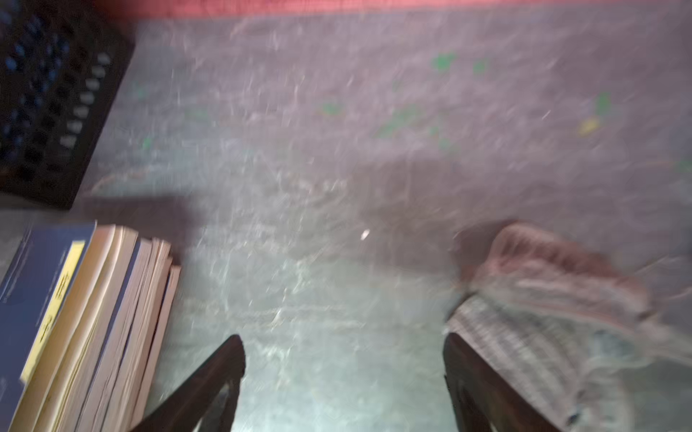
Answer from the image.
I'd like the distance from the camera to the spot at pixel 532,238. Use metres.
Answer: Somewhere near 0.210 metres.
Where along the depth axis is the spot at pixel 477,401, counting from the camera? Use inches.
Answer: 2.8 inches.
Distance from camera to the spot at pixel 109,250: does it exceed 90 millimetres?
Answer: yes
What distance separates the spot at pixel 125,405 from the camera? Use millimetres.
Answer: The camera is 195 millimetres from the spot at pixel 125,405.
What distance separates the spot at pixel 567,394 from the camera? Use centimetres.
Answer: The depth is 17.6 centimetres.
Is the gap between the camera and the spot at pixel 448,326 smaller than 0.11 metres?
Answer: no
